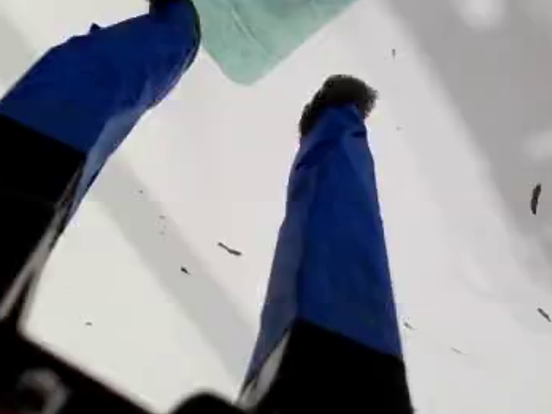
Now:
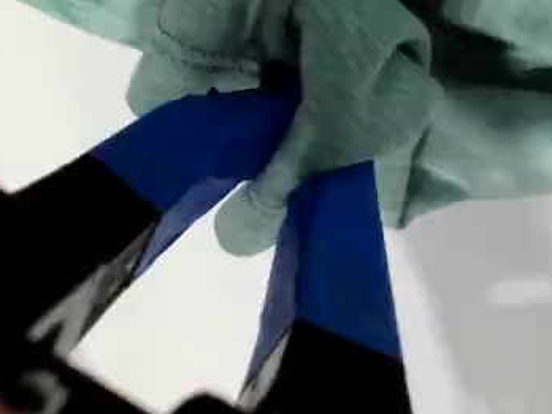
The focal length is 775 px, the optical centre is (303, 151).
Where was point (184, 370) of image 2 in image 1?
[254, 193]
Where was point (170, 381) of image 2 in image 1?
[242, 208]
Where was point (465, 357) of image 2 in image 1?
[513, 118]
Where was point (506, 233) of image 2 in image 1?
out of view
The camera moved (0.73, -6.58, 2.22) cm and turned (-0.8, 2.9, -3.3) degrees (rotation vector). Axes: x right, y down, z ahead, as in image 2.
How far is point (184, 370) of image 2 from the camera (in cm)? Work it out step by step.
In image 1: (254, 193)
Lens distortion: small
Corrected for the turn = (254, 193) rotated by (0.8, -2.9, 3.3) degrees = (212, 178)
Shift in y = 178 − 370 = -192 px
Pixels from centre = 178 − 151 = 27 px
Depth = (focal length × move down − pixels from centre × move ahead) ÷ shift = (775 × (-6.58) − 27 × 2.22) ÷ (-192) = (-5099.5 − 59.94) ÷ (-192) = -5159.44 ÷ (-192) = 26.9 cm
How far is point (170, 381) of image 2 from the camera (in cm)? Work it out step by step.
In image 1: (242, 208)
Lens distortion: small
Corrected for the turn = (242, 208) rotated by (0.8, -2.9, 3.3) degrees = (200, 193)
Shift in y = 193 − 381 = -188 px
Pixels from centre = 193 − 151 = 42 px
Depth = (focal length × move down − pixels from centre × move ahead) ÷ shift = (775 × (-6.58) − 42 × 2.22) ÷ (-188) = (-5099.5 − 93.24) ÷ (-188) = -5192.74 ÷ (-188) = 27.6 cm
